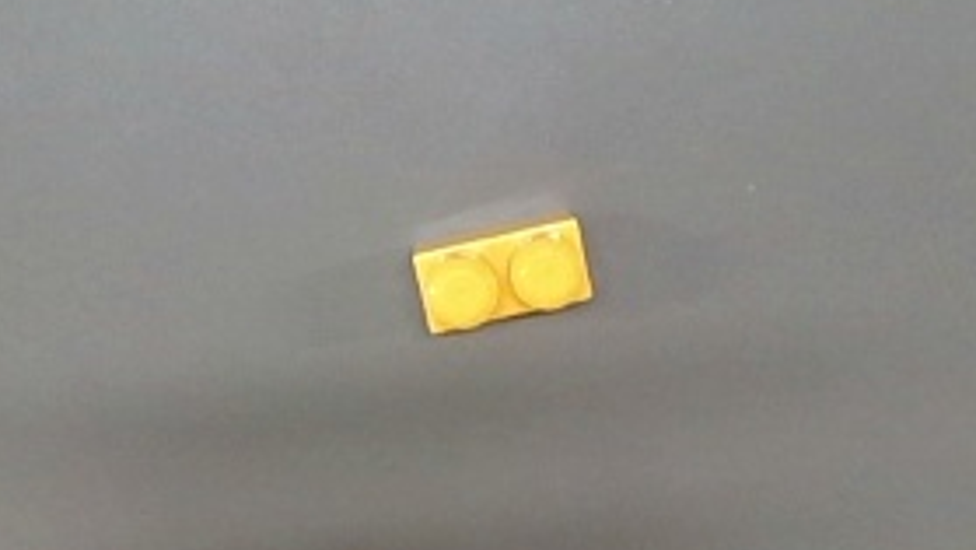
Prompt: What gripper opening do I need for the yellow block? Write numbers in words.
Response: Three centimetres.

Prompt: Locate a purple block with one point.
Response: Not in the image.

